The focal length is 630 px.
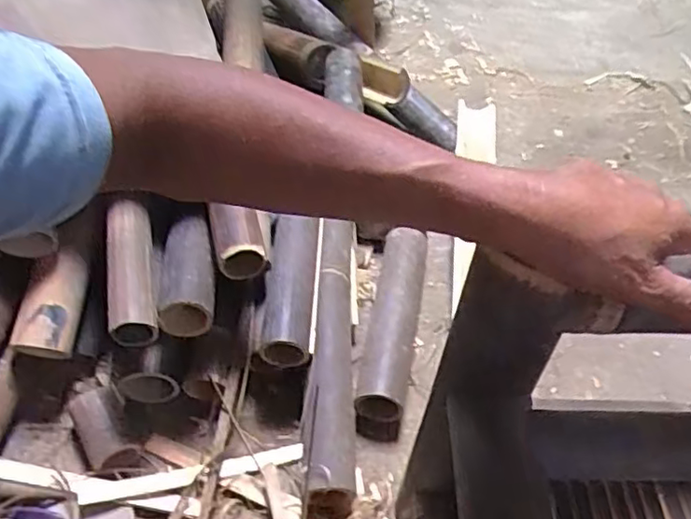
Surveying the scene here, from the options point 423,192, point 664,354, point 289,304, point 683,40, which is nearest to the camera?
point 423,192

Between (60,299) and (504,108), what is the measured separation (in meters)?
0.926

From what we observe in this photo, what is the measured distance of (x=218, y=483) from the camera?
29.64 inches

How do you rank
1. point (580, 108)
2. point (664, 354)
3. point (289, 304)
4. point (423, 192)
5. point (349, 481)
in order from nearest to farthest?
point (423, 192), point (349, 481), point (289, 304), point (664, 354), point (580, 108)

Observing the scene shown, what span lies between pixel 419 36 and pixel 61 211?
50.12 inches

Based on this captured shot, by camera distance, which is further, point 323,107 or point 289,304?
point 289,304

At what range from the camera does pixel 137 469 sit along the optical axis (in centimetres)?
75.0

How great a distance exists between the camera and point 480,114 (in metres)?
1.111

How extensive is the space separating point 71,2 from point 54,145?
651 mm

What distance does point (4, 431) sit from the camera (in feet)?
2.547

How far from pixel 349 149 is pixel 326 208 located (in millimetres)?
47

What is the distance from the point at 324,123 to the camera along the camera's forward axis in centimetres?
34.3

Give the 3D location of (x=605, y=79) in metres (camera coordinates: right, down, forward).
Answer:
(0.560, -0.387, 1.367)

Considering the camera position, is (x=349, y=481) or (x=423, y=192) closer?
(x=423, y=192)

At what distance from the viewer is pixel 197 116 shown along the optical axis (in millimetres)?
357

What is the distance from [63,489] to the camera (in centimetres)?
71.5

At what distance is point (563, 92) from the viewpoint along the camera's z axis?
4.351 ft

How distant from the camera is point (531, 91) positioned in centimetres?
132.2

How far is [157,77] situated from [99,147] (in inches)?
2.46

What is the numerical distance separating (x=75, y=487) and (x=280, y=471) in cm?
23.5

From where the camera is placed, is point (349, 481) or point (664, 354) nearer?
point (349, 481)

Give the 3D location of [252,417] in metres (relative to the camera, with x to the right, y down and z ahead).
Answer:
(-0.121, 0.206, 0.824)

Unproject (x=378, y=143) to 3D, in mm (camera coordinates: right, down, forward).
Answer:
(18, -63, 342)
